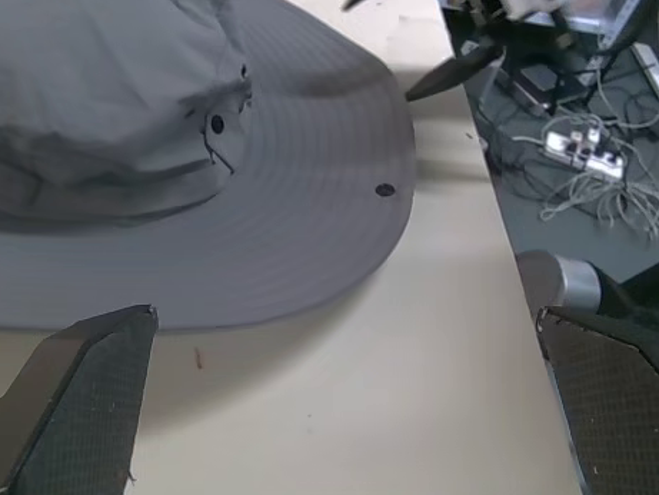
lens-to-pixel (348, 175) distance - 27.0 centimeters.
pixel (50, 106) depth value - 17.8 centimeters.
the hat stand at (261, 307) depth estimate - No hat stand in view.
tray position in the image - Not in this picture.
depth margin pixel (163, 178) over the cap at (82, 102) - 3.5 centimeters.
